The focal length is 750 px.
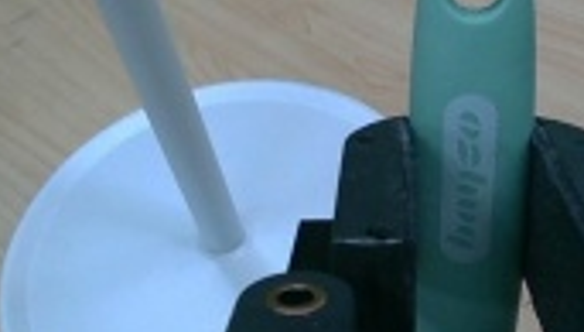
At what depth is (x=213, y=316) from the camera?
33.9 cm

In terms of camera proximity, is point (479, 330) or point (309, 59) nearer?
point (479, 330)

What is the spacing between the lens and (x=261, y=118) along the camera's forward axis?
409 mm

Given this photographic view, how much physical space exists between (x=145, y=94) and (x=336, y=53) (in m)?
0.190

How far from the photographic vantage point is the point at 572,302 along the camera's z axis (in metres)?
0.079

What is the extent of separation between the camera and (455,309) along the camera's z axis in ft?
0.358

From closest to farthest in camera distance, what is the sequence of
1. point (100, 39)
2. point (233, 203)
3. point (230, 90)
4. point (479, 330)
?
1. point (479, 330)
2. point (233, 203)
3. point (230, 90)
4. point (100, 39)

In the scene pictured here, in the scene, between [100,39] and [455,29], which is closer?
[455,29]

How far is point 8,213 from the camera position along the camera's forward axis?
1.332 feet

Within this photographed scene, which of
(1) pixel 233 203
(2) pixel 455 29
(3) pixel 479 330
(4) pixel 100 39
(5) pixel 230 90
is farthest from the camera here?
(4) pixel 100 39

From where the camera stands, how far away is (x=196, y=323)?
0.338 meters

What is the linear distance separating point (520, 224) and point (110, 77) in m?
0.387

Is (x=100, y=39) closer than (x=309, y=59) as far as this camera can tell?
No

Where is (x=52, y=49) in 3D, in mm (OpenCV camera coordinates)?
(-145, -72, 481)

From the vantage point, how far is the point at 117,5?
24.5 cm

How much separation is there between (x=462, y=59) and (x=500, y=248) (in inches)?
1.13

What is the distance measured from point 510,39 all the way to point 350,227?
0.109 feet

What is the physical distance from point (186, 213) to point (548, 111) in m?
0.199

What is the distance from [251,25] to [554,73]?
0.628 ft

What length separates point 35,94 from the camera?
45.8cm

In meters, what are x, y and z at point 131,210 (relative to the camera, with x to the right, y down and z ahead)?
(-0.077, 0.022, 0.384)

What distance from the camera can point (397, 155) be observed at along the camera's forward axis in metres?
0.092

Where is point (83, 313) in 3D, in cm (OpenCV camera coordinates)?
(-9.1, 6.5, 35.1)
